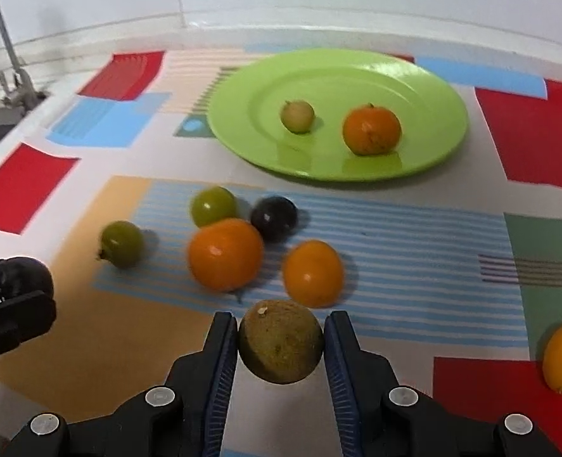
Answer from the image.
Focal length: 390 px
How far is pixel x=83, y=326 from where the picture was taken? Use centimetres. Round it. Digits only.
20
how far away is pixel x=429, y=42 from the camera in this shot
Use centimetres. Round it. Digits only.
36
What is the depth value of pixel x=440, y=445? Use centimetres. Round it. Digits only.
6
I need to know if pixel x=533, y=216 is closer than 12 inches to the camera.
yes
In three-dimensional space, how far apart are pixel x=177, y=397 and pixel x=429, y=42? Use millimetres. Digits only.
410
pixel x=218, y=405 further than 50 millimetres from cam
yes
